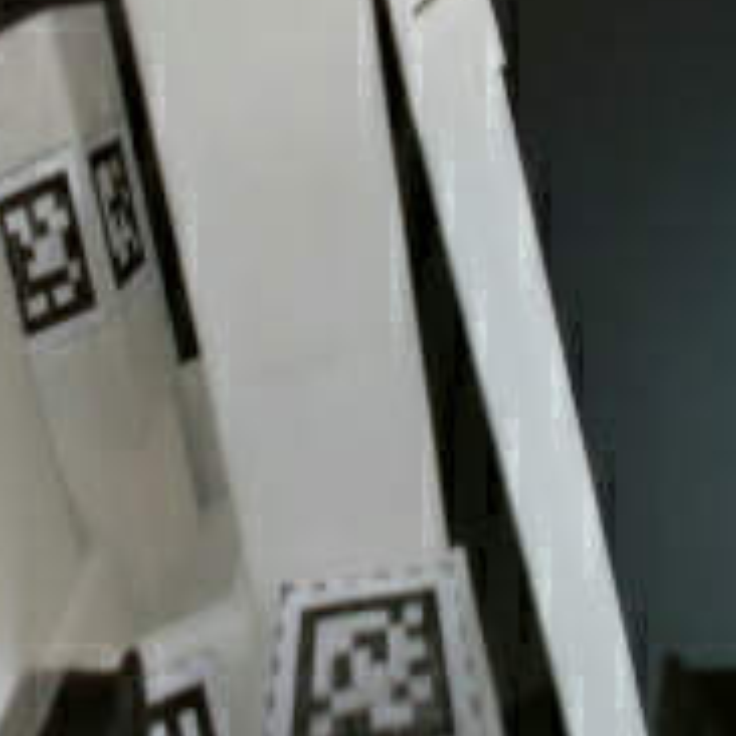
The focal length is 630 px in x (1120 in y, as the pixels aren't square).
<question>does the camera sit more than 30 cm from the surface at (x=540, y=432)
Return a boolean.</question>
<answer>False</answer>
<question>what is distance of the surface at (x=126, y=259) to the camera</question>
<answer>Its depth is about 16.5 cm.</answer>
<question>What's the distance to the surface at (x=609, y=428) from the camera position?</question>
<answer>Depth: 19.8 cm.</answer>
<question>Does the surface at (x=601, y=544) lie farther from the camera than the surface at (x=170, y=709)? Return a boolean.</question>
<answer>True</answer>
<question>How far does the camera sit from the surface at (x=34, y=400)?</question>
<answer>It's roughly 12.2 cm from the lens.</answer>
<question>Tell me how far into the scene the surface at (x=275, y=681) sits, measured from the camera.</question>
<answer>Roughly 8.6 cm.</answer>
